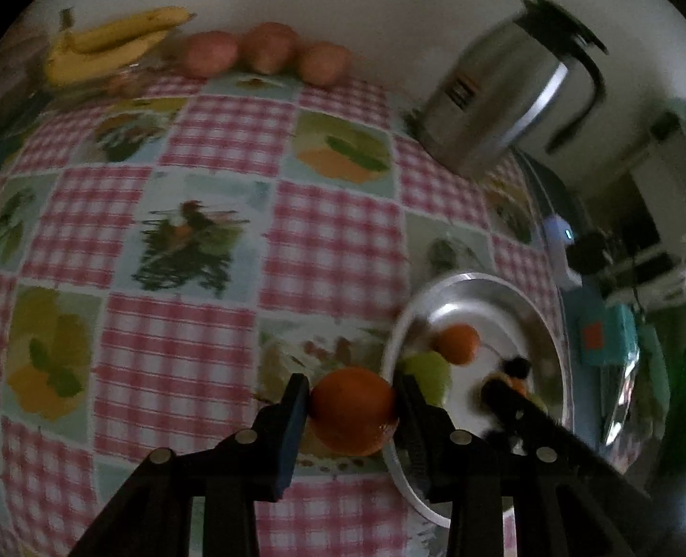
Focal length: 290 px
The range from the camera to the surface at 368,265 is 25 cm.
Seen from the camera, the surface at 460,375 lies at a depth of 24 cm.
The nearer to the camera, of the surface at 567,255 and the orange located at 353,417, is the orange located at 353,417.
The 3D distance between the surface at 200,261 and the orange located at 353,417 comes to 17 cm.
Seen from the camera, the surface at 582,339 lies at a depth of 32 cm.
